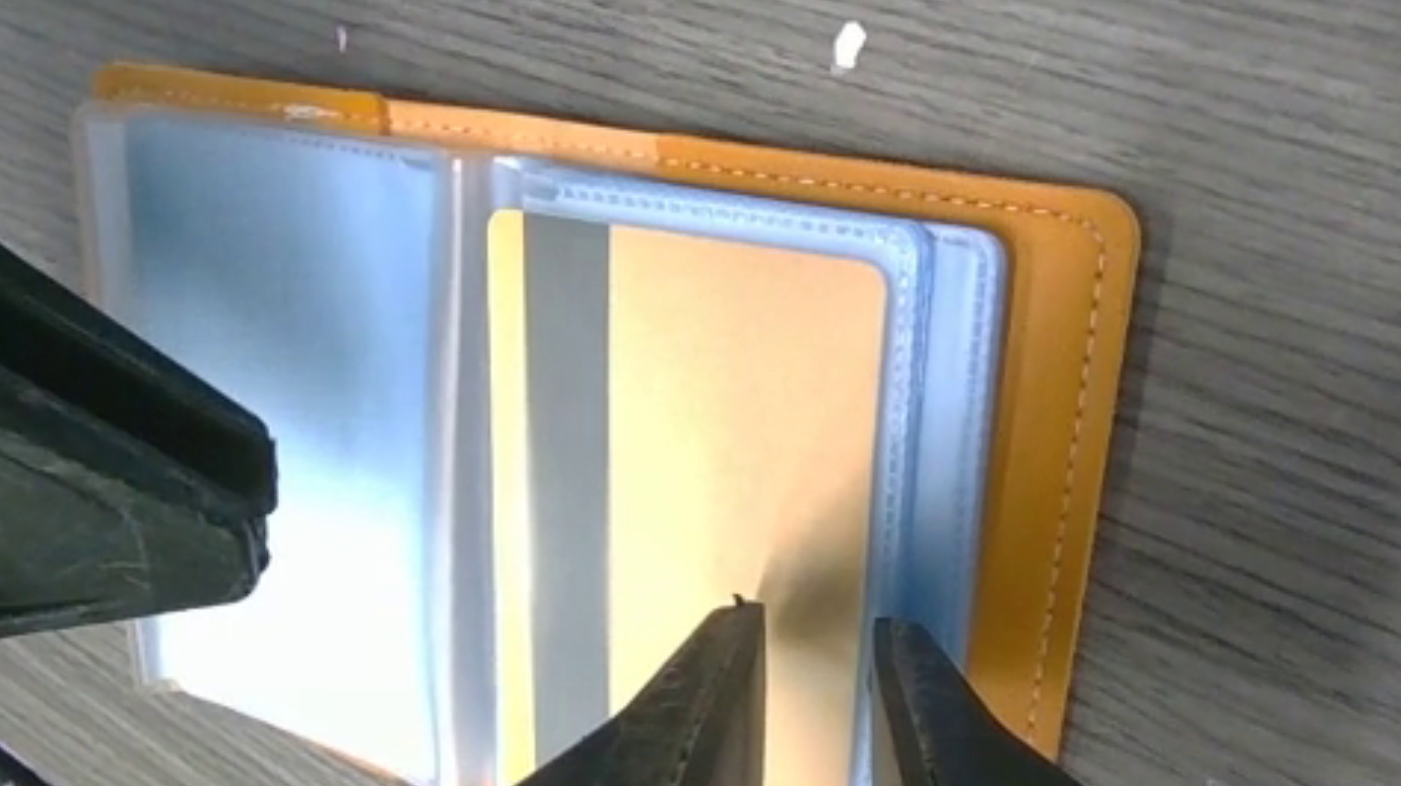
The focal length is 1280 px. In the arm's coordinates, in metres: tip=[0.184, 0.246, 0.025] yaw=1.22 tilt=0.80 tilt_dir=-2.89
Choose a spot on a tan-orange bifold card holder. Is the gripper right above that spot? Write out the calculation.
Tan-orange bifold card holder: pixel (725, 468)
Where the gripper would land: (827, 632)
Offset right in the picture ≈ -0.014 m
Offset up in the picture ≈ 0.020 m
Picture right, in the arm's axes = (cos(yaw), sin(yaw)) = (cos(1.22), sin(1.22)) = (0.344, 0.939)
Picture up, in the arm's axes = (-sin(yaw), cos(yaw)) = (-0.939, 0.344)
Move = offset right * picture right + offset up * picture up = -0.014 * (0.344, 0.939) + 0.020 * (-0.939, 0.344) = (-0.024, -0.006) m
New position = tip + move = (0.184, 0.246) + (-0.024, -0.006) = (0.160, 0.240) m
Length of the move = sqrt((-0.024)^2 + (-0.006)^2) = 0.025 m
Lined up (within 0.02 m)? 0.025 >= 0.02, so no
